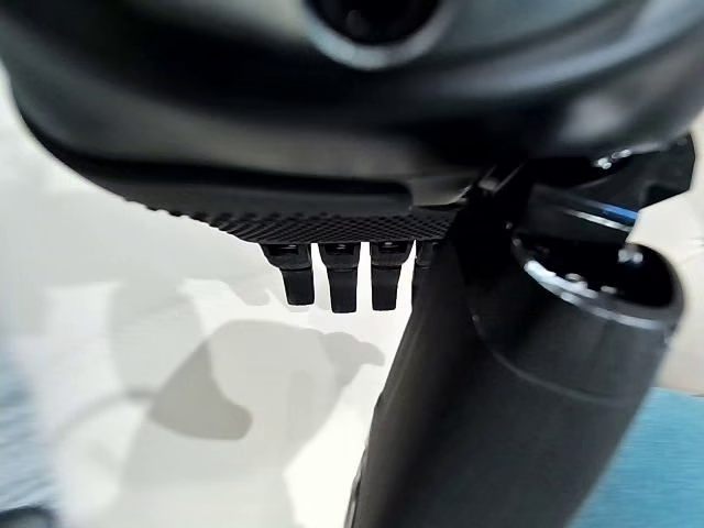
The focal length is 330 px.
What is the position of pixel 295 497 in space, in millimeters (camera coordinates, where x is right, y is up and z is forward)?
(-51, -155, 235)

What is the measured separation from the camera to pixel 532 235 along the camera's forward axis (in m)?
0.061

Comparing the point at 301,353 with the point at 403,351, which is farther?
the point at 301,353

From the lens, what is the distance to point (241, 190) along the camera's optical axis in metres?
0.064

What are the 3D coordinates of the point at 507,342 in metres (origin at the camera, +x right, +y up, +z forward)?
(0.025, -0.012, 0.060)

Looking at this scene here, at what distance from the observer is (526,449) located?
0.210ft

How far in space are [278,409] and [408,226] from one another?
0.203 meters

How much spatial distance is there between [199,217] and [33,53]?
35mm

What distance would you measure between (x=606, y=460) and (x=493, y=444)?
0.071 ft

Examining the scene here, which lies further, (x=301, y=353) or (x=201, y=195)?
(x=301, y=353)

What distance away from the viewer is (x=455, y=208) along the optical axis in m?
0.081

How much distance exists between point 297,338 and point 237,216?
0.198m

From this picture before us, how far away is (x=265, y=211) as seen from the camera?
72 mm

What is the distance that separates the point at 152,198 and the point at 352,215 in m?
0.039

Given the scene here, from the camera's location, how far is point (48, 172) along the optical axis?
0.734 ft

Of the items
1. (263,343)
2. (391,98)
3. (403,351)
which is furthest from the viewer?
(263,343)

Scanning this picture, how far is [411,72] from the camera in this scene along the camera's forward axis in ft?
0.155

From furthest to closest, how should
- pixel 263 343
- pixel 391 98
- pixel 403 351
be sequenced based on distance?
pixel 263 343, pixel 403 351, pixel 391 98

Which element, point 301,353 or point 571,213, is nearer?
point 571,213

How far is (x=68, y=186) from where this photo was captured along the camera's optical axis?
0.224 meters

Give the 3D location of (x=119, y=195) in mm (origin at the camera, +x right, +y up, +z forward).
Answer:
(-47, 16, 64)

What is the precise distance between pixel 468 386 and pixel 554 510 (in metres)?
0.030

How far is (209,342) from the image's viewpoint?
0.233 metres
